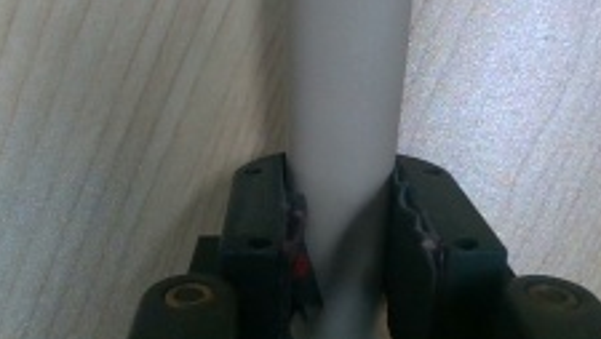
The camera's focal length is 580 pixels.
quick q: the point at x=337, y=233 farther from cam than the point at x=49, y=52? No.
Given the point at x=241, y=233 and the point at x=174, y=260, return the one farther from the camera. point at x=174, y=260
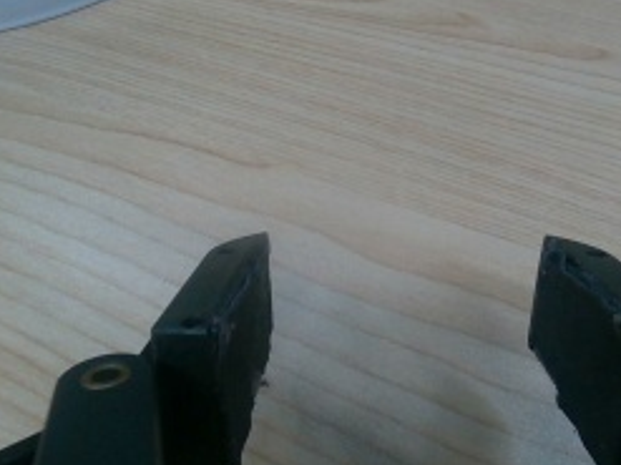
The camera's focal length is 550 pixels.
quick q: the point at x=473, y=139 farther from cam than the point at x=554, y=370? Yes.
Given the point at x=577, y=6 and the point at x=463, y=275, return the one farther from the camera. point at x=577, y=6
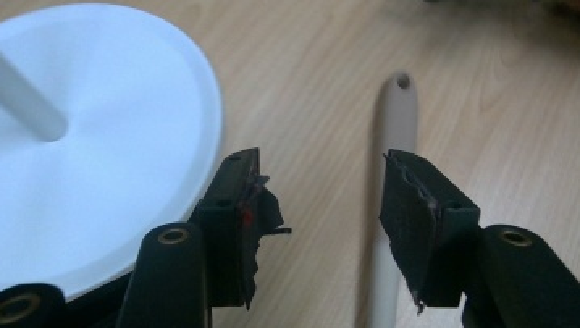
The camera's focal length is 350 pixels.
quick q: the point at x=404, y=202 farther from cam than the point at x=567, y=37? No.
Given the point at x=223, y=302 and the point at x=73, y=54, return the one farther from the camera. point at x=73, y=54
